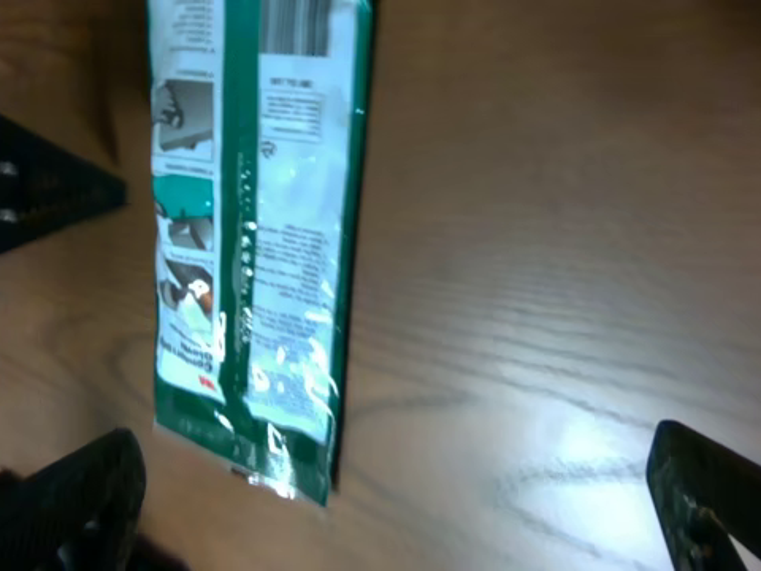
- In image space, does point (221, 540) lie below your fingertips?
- yes
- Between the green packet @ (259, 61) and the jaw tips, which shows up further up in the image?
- the green packet @ (259, 61)
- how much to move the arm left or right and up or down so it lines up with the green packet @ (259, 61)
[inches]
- 2.4in left, 2.6in up
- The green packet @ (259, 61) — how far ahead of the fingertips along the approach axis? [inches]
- 7.5in
